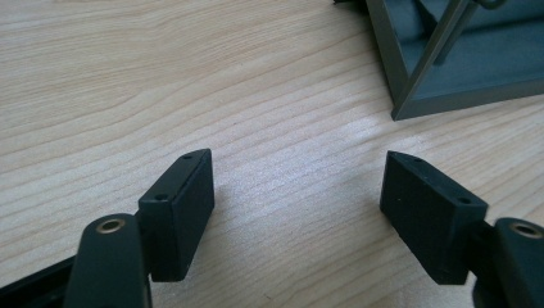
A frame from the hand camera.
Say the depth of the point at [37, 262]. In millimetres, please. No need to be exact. 98 mm
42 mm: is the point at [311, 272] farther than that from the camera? Yep
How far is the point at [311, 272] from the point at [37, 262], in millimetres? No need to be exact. 96 mm
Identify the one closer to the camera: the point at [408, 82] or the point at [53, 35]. The point at [408, 82]
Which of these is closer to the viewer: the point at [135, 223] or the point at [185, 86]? The point at [135, 223]
